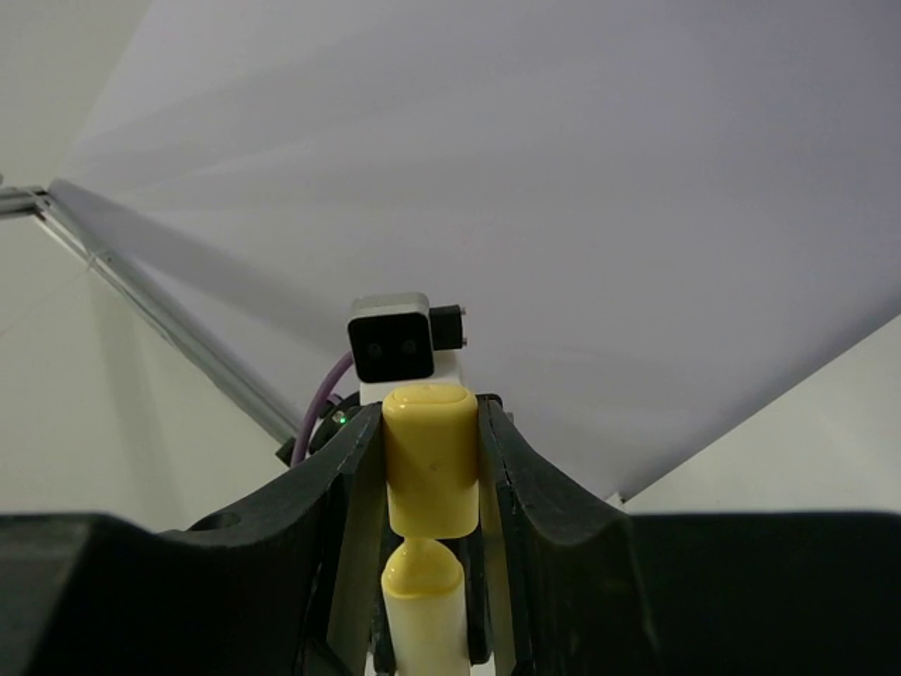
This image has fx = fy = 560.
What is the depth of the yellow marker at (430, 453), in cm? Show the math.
True span ≈ 3.9 cm
Edges: (429, 384), (432, 536)
Apparent span = sqrt((432 - 429)^2 + (536 - 384)^2) = 152 px
Depth = focal length * true span / apparent span = 560 * 3.9 / 152 = 14.4 cm
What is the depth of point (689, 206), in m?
0.66
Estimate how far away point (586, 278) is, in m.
0.72
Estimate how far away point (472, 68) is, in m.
0.66
